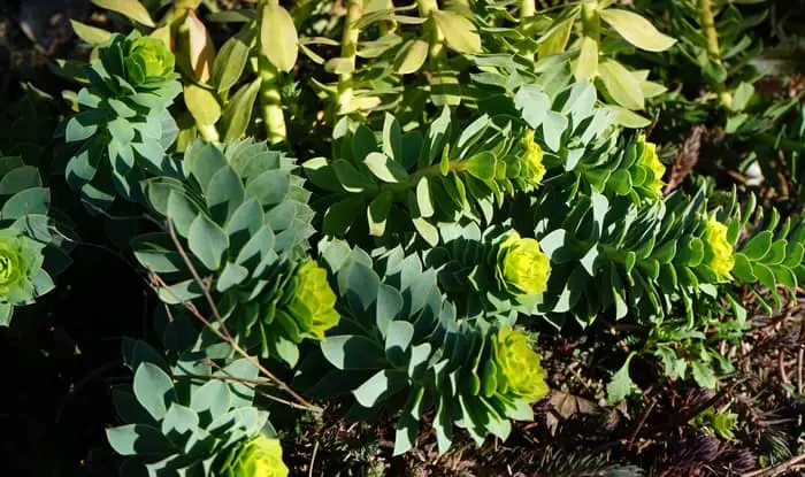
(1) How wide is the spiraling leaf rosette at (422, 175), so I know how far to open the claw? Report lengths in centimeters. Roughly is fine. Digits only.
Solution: 7
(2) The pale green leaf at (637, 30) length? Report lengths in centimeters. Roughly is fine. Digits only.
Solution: 6
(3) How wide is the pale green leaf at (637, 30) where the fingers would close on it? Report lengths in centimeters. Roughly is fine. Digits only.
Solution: 2
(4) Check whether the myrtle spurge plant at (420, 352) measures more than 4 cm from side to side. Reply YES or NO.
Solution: YES
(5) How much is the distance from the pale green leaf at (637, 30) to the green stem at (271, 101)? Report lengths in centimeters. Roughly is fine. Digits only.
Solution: 27
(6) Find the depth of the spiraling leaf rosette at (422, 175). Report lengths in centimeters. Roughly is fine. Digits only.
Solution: 87
